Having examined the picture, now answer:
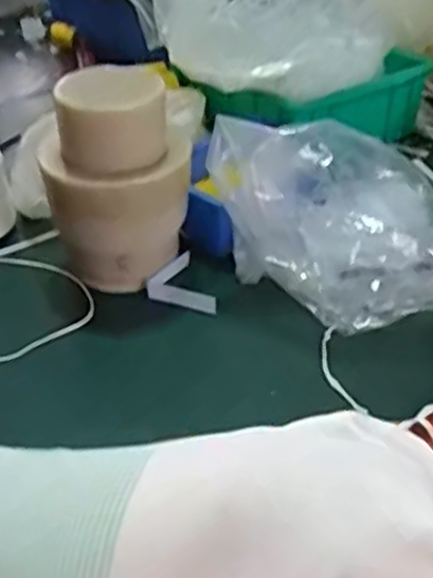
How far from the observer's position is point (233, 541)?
0.187 m

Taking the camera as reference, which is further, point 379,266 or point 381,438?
point 379,266

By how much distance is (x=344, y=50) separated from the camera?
737mm

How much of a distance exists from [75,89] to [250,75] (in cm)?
19.4

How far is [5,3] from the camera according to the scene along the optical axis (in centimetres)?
114.0

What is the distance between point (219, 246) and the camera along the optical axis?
24.86 inches

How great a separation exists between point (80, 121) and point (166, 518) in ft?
1.269

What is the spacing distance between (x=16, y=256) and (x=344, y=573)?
20.57 inches

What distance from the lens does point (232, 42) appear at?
2.307 feet

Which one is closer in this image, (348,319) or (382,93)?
(348,319)

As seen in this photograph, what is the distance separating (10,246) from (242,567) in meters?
0.518

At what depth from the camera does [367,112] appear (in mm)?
752

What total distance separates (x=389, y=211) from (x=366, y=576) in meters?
0.481

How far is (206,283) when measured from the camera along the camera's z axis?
0.629 meters

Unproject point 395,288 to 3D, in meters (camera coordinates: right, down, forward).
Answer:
(0.122, 0.001, 0.543)

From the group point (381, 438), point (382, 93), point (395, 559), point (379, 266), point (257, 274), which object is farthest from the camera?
point (382, 93)

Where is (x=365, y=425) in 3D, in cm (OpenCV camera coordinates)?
(4.5, 4.1, 23.3)

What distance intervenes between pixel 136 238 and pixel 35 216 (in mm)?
151

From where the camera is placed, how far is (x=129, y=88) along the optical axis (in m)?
0.558

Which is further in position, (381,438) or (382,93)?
(382,93)

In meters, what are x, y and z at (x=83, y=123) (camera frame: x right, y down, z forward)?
(-0.092, -0.113, 0.529)

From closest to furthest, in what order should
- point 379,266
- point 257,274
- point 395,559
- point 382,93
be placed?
point 395,559
point 379,266
point 257,274
point 382,93

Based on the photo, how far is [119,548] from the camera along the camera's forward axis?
0.194 m
